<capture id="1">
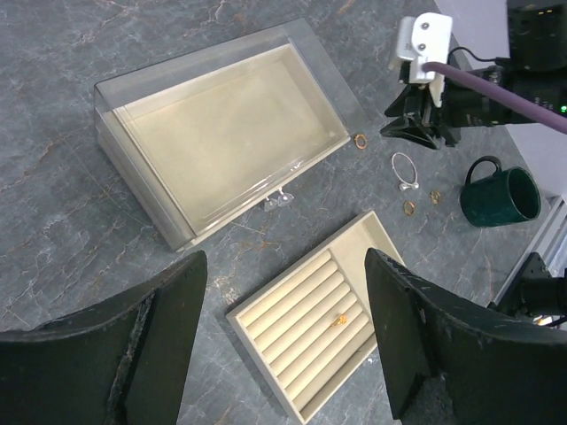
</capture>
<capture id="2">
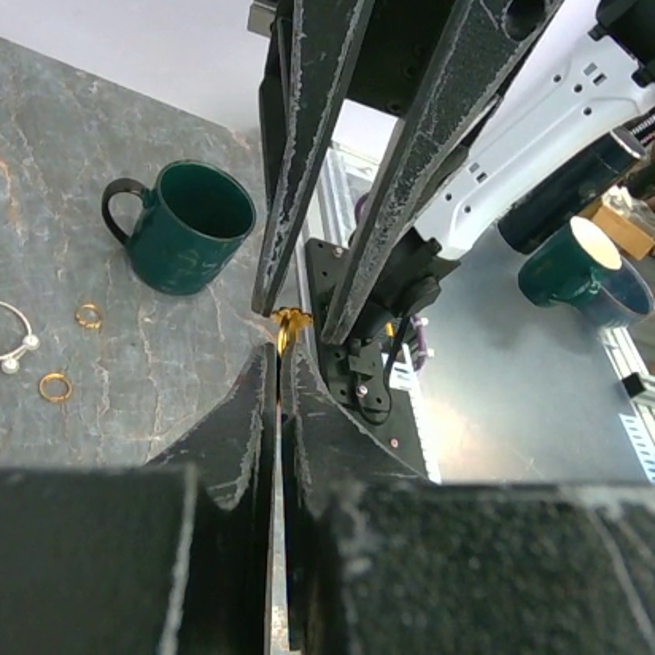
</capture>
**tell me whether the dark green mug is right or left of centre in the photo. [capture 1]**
right

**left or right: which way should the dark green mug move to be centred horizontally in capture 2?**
right

